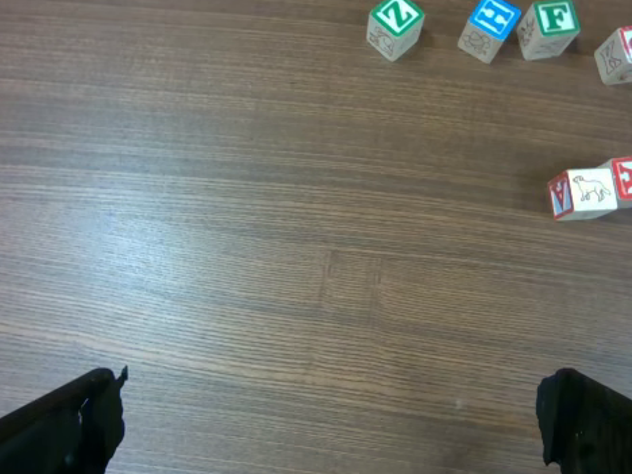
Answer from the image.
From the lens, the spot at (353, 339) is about 302 millimetres away.
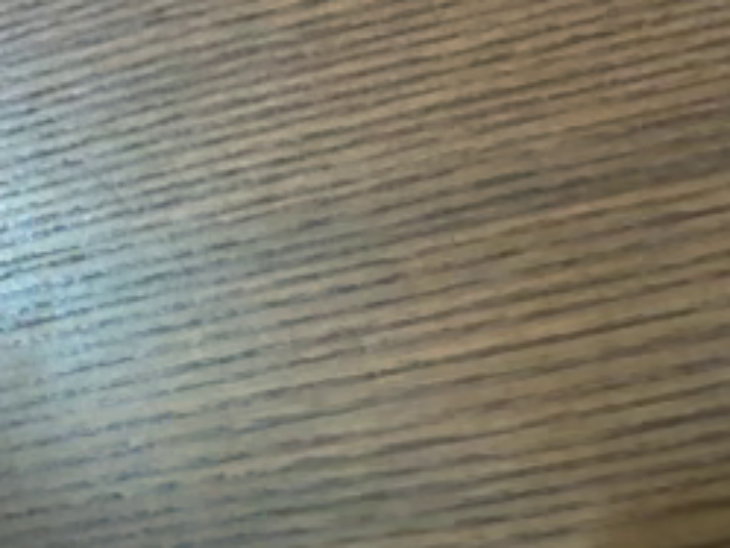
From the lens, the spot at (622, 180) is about 116 millimetres away.
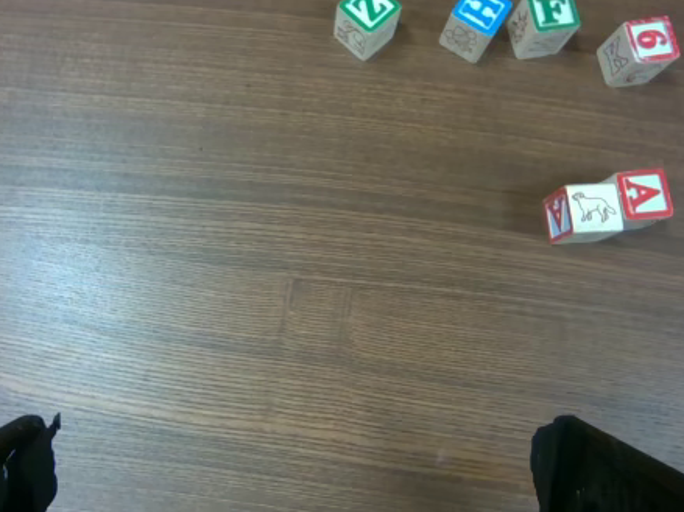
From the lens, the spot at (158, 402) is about 289 millimetres away.
